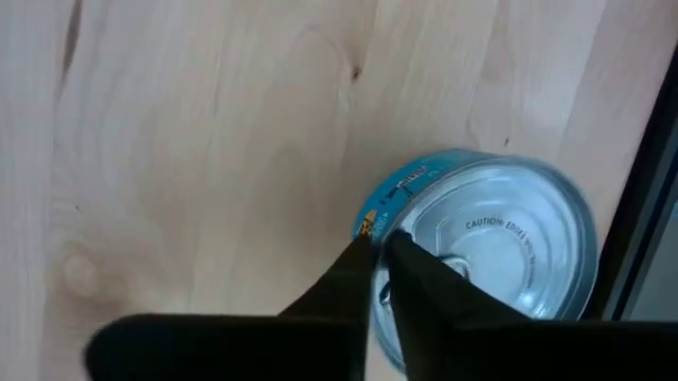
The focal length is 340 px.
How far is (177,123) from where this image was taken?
0.11m

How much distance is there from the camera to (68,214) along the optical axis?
10.6 centimetres

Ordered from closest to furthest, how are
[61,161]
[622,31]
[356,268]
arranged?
1. [356,268]
2. [61,161]
3. [622,31]

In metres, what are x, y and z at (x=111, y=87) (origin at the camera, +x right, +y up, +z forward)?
(-0.068, 0.032, 0.101)

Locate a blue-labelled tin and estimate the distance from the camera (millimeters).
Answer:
(487, 238), 120 millimeters

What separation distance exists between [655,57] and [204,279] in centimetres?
19.6

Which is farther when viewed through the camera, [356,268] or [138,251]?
[138,251]

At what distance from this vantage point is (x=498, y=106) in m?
0.13

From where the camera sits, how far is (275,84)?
0.11 meters

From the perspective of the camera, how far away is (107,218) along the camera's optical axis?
109 millimetres

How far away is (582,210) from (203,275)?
13.7 centimetres

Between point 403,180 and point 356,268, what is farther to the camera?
point 403,180

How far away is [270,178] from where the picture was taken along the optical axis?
4.61 inches

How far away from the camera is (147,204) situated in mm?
110

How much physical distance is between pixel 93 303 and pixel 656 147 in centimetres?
23.0

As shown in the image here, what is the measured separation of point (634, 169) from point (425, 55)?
0.366 ft

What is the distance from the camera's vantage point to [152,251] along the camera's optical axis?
4.49 inches

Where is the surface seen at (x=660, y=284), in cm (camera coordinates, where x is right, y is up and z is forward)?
(15.9, -4.5, 16.9)
